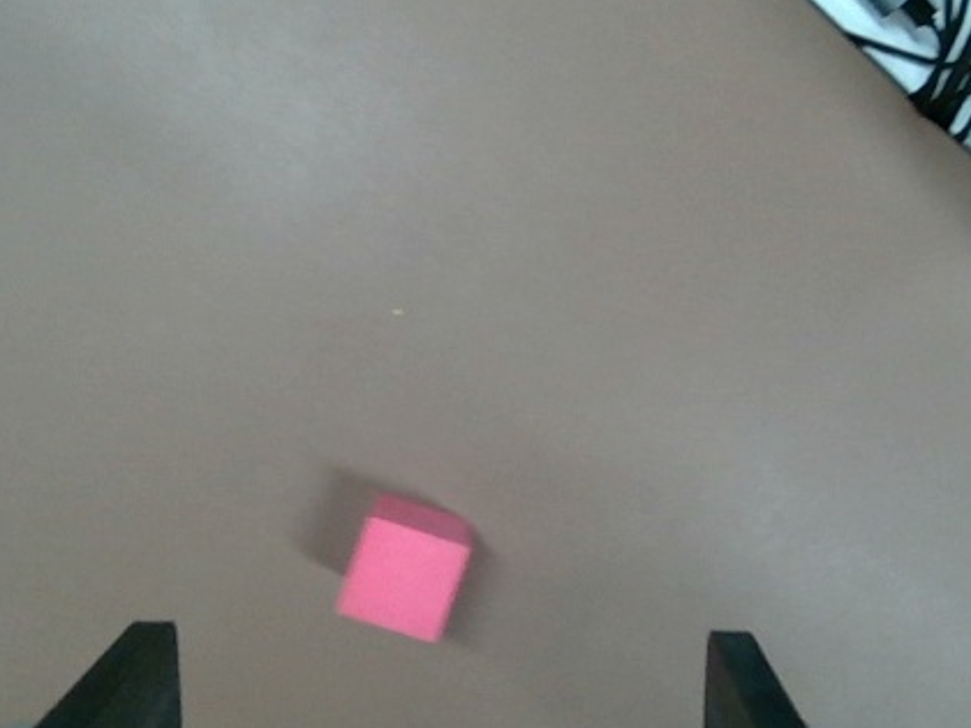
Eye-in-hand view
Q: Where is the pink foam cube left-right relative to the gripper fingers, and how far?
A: Left 0.040 m.
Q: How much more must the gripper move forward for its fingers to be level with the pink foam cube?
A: ~0.338 m.
